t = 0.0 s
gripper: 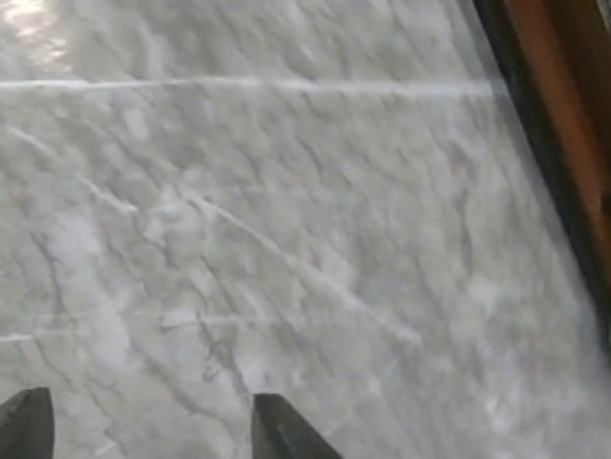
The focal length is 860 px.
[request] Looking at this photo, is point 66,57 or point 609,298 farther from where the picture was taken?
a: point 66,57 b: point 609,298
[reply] b
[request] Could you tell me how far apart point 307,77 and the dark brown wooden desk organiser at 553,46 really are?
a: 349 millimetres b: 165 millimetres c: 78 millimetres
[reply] c
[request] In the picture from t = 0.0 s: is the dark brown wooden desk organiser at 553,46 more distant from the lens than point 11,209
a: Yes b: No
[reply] a
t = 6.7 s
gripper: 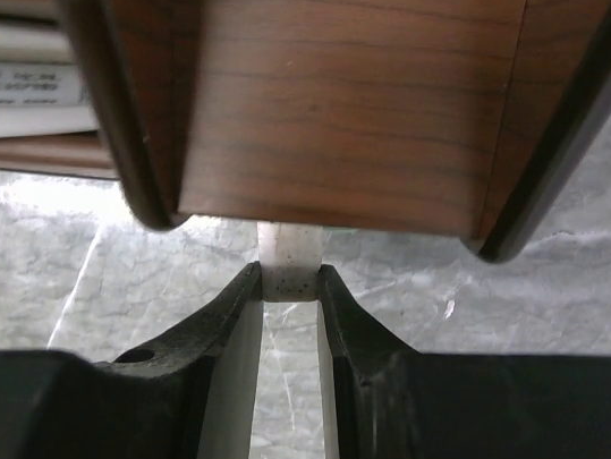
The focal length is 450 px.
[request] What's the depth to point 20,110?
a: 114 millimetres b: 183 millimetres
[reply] a
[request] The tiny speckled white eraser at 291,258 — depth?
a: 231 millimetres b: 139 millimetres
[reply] b
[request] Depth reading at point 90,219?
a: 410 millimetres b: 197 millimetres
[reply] b
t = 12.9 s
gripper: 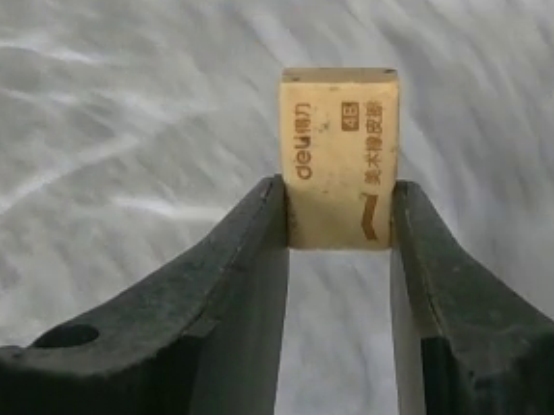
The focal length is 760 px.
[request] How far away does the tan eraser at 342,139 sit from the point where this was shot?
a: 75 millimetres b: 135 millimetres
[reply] b
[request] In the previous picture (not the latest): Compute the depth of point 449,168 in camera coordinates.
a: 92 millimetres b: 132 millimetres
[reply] a
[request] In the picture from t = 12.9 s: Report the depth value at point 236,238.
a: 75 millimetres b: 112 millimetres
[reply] b
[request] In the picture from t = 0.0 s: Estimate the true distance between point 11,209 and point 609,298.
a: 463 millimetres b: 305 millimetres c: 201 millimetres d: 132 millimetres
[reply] c
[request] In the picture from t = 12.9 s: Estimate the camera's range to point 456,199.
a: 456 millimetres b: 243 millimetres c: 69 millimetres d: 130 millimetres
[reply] b
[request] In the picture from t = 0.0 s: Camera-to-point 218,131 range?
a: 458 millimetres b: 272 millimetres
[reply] b
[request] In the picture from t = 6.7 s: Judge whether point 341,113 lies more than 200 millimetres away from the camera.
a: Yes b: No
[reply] b
